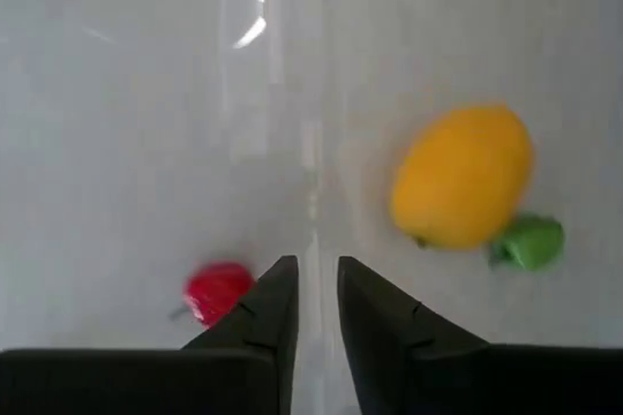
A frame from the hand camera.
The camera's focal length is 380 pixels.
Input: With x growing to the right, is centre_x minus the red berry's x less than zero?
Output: no
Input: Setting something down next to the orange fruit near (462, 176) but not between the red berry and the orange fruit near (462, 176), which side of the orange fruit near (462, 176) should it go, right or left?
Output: right
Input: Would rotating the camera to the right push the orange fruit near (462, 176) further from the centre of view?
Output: no
